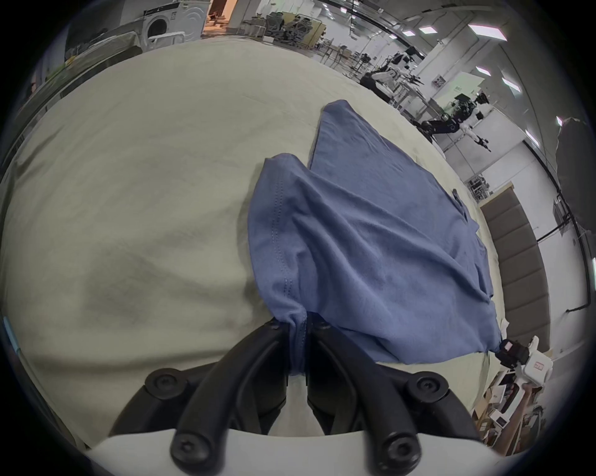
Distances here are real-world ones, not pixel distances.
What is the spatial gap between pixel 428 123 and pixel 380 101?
2078mm

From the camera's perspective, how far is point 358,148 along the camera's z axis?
0.670 feet

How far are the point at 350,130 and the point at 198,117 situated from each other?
195 millimetres

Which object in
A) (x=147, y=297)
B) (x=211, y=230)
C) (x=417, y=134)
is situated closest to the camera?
(x=147, y=297)

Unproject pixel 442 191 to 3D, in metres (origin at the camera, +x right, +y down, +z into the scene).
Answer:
(0.333, -0.109, 0.308)

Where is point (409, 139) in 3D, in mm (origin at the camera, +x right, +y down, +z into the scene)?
(336, -301, 406)

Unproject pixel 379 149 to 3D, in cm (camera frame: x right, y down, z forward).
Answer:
(12.4, -13.7, 22.9)

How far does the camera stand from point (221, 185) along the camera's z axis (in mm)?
110

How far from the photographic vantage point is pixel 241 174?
0.12 m

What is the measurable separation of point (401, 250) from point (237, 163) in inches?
6.92

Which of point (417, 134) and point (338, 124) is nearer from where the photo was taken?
point (338, 124)

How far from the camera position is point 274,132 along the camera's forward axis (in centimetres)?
14.9

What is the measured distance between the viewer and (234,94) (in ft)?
0.52

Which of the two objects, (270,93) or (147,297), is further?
(270,93)

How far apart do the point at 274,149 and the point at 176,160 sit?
0.08 metres

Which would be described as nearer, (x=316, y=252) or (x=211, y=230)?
(x=211, y=230)

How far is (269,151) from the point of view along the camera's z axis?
138mm

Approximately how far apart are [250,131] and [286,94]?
0.14 m

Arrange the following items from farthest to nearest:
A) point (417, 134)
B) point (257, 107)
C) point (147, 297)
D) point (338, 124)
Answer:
1. point (417, 134)
2. point (338, 124)
3. point (257, 107)
4. point (147, 297)

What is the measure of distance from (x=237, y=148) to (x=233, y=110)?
0.213 ft

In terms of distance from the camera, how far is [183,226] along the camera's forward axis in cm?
9.0

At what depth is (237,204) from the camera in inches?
4.39

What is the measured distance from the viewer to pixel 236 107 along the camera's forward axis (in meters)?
0.15
